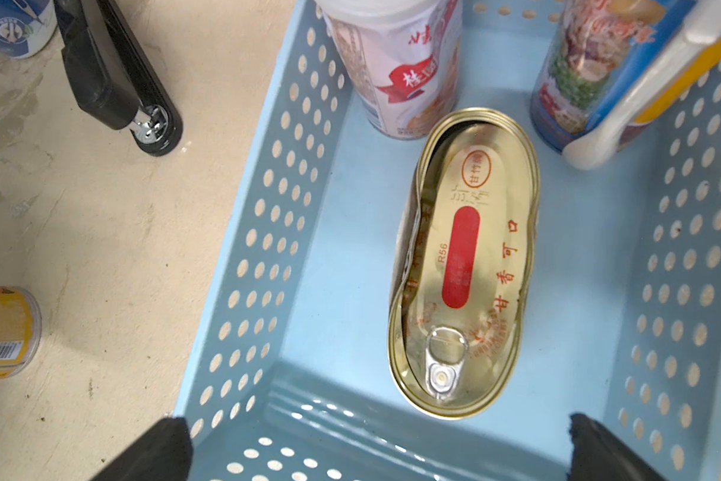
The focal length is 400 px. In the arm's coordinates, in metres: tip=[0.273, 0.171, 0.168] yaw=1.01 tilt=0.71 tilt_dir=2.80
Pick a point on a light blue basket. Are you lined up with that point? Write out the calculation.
Light blue basket: pixel (310, 437)
Where the gripper would land if lowered vertically: (420, 378)
Offset right in the picture ≈ -0.070 m
Offset up in the picture ≈ -0.038 m
Picture right, in the arm's axes = (cos(yaw), sin(yaw)) = (cos(1.01), sin(1.01)) = (0.532, 0.847)
Picture up, in the arm's axes = (-sin(yaw), cos(yaw)) = (-0.847, 0.532)
Move = offset right * picture right + offset up * picture up = -0.070 * (0.532, 0.847) + (-0.038) * (-0.847, 0.532) = (-0.005, -0.080) m
Target = tip + move = (0.273, 0.171) + (-0.005, -0.080) = (0.268, 0.091) m
Distance to move = sqrt((-0.005)^2 + (-0.080)^2) = 0.080 m
Lined up (within 0.02 m)? 0.080 >= 0.02, so no
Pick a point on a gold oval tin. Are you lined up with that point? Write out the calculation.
Gold oval tin: pixel (473, 204)
Where the gripper would land if lowered vertically: (420, 378)
Offset right in the picture ≈ 0.029 m
Offset up in the picture ≈ 0.083 m
Picture right, in the arm's axes = (cos(yaw), sin(yaw)) = (cos(1.01), sin(1.01)) = (0.532, 0.847)
Picture up, in the arm's axes = (-sin(yaw), cos(yaw)) = (-0.847, 0.532)
Move = offset right * picture right + offset up * picture up = 0.029 * (0.532, 0.847) + 0.083 * (-0.847, 0.532) = (-0.055, 0.069) m
Target = tip + move = (0.273, 0.171) + (-0.055, 0.069) = (0.218, 0.240) m
Distance to move = sqrt((-0.055)^2 + 0.069^2) = 0.088 m
Lined up (within 0.02 m)? 0.088 >= 0.02, so no
